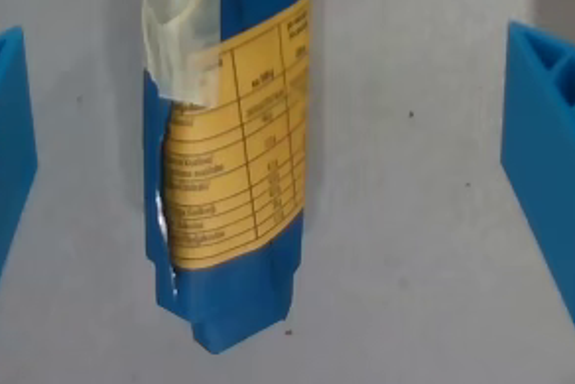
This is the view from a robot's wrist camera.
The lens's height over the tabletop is 24 centimeters.
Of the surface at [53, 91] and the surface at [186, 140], the surface at [186, 140] is higher.
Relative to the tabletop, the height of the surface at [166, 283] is 3 centimeters.
